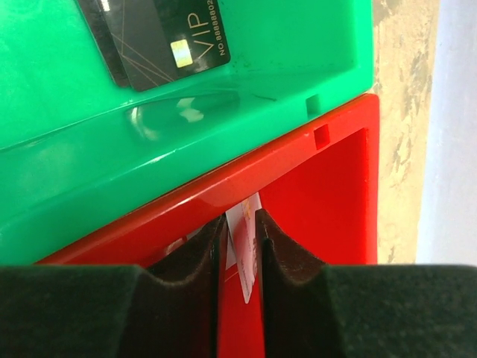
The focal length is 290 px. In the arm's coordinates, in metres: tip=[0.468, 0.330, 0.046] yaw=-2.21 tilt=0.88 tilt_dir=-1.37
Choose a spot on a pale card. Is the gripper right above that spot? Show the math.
Pale card: at (245, 239)
Going straight down, the gripper lands at: (241, 214)
Offset right in the image: about -0.005 m
Offset up in the image: about -0.009 m
Image right, in the arm's axes = (cos(yaw), sin(yaw)) = (cos(-2.21), sin(-2.21)) = (-0.597, -0.803)
Image up, in the arm's axes = (-sin(yaw), cos(yaw)) = (0.803, -0.597)
Move = offset right * image right + offset up * image up = -0.005 * (-0.597, -0.803) + (-0.009) * (0.803, -0.597) = (-0.004, 0.009) m
Goal = tip + move = (0.468, 0.330) + (-0.004, 0.009) = (0.464, 0.339) m
Length of the move = sqrt((-0.004)^2 + 0.009^2) = 0.010 m
Lined up (within 0.02 m)? 0.010 < 0.02, so yes
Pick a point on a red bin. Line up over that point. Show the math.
Red bin: at (328, 187)
Going straight down, the gripper lands at: (241, 214)
Offset right in the image: about 0.025 m
Offset up in the image: about 0.017 m
Image right, in the arm's axes = (cos(yaw), sin(yaw)) = (cos(-2.21), sin(-2.21)) = (-0.597, -0.803)
Image up, in the arm's axes = (-sin(yaw), cos(yaw)) = (0.803, -0.597)
Move = offset right * image right + offset up * image up = 0.025 * (-0.597, -0.803) + 0.017 * (0.803, -0.597) = (-0.001, -0.030) m
Goal = tip + move = (0.468, 0.330) + (-0.001, -0.030) = (0.467, 0.300) m
Length of the move = sqrt((-0.001)^2 + (-0.030)^2) = 0.030 m
Lined up before moving (within 0.02 m)? 0.030 >= 0.02, so no
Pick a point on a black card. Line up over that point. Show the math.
Black card: at (160, 38)
Going straight down, the gripper lands at: (241, 214)
Offset right in the image: about -0.026 m
Offset up in the image: about 0.083 m
Image right, in the arm's axes = (cos(yaw), sin(yaw)) = (cos(-2.21), sin(-2.21)) = (-0.597, -0.803)
Image up, in the arm's axes = (-sin(yaw), cos(yaw)) = (0.803, -0.597)
Move = offset right * image right + offset up * image up = -0.026 * (-0.597, -0.803) + 0.083 * (0.803, -0.597) = (0.082, -0.029) m
Goal = tip + move = (0.468, 0.330) + (0.082, -0.029) = (0.550, 0.301) m
Length of the move = sqrt(0.082^2 + (-0.029)^2) = 0.087 m
Lined up before moving (within 0.02 m)? 0.087 >= 0.02, so no
